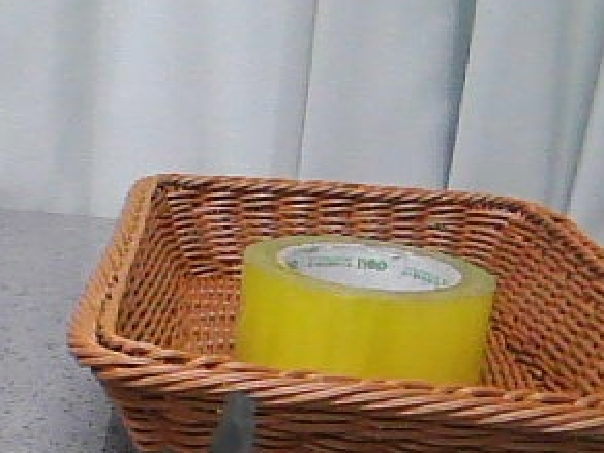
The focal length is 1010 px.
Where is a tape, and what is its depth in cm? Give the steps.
Position in the image: (329, 303)
Edges: (242, 295), (489, 321)
Span in pixels = sqrt((489 - 242)^2 + (321 - 295)^2) = 248 px
Physical span ≈ 10.4 cm
Depth = focal length * physical span / span in pixels = 1010 * 10.4 / 248 = 42.4 cm
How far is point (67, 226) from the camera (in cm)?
75.8
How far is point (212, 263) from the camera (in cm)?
60.8
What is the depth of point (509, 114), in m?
0.762
